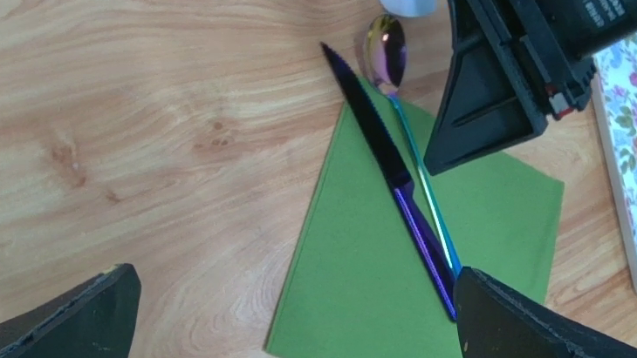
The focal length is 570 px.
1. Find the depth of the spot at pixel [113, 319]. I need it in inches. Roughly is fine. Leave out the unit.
5
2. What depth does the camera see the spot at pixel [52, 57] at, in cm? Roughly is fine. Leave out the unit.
32
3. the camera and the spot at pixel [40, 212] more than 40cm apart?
Nope.
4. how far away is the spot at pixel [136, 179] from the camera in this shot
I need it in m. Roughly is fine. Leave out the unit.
0.33
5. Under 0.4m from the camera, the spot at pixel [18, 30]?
Yep.
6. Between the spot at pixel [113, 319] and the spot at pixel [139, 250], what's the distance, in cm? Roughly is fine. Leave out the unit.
20
